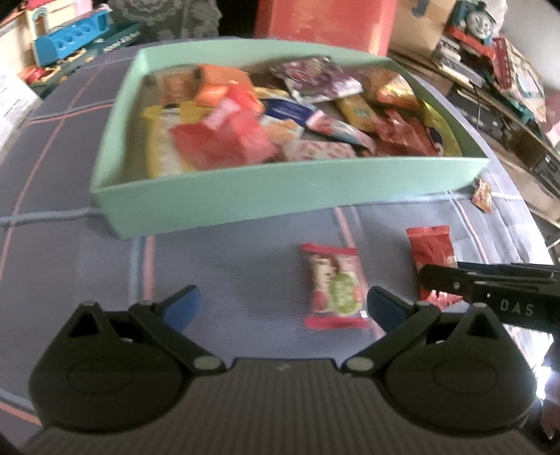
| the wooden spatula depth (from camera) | wooden spatula not found |
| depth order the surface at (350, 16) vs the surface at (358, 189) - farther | the surface at (350, 16) |
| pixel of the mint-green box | (280, 189) |
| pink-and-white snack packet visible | yes |
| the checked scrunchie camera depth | checked scrunchie not found |
